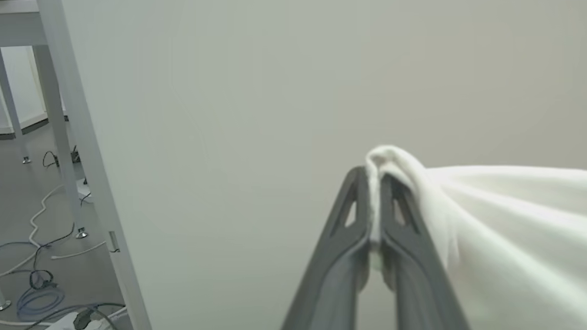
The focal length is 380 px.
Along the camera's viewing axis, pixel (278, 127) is four hundred fifty-seven millimetres out.
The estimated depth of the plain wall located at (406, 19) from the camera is three hundred eighty-six millimetres.
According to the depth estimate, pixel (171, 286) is five hundred seventy-six millimetres from the camera.
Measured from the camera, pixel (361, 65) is four hundred thirteen millimetres away.
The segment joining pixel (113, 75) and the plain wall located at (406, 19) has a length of three hundred thirty-five millimetres.
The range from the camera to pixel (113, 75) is four hundred fifty-eight millimetres.
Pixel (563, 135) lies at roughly four hundred fourteen millimetres from the camera.
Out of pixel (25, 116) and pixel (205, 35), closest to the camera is pixel (205, 35).
